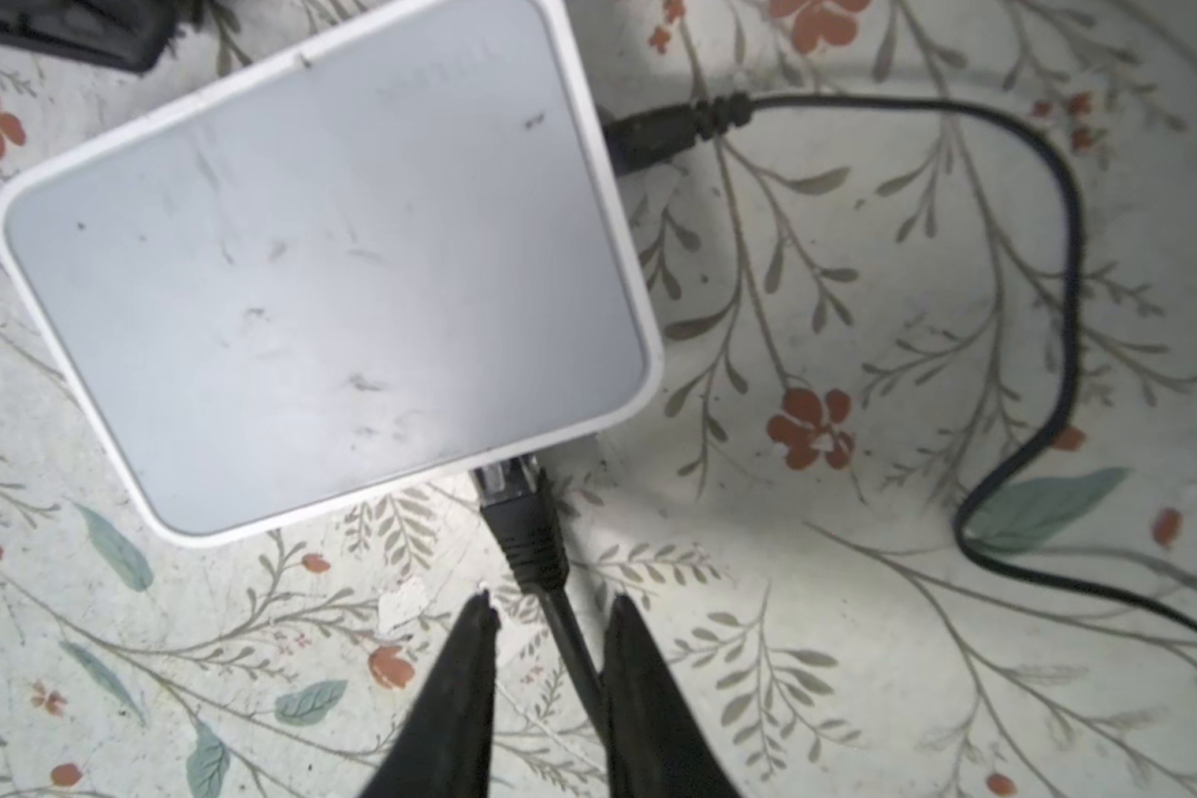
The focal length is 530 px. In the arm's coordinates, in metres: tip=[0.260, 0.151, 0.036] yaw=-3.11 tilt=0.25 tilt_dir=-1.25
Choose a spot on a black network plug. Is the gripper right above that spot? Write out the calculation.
Black network plug: pixel (517, 508)
Spot straight below the gripper: (549, 572)
Error right in the image ≈ -0.007 m
Error up in the image ≈ 0.014 m
Image right, in the arm's axes = (cos(yaw), sin(yaw)) = (cos(-3.11), sin(-3.11)) = (-1.000, -0.032)
Image up, in the arm's axes = (-sin(yaw), cos(yaw)) = (0.032, -1.000)
Move = error right · image right + error up · image up = -0.007 · (-1.000, -0.032) + 0.014 · (0.032, -1.000) = (0.007, -0.014) m
Goal = tip + move = (0.260, 0.151) + (0.007, -0.014) = (0.267, 0.137) m
Distance to move = √(0.007² + (-0.014)²) = 0.016 m
Lined up (within 0.02 m)? 0.016 < 0.02, so yes
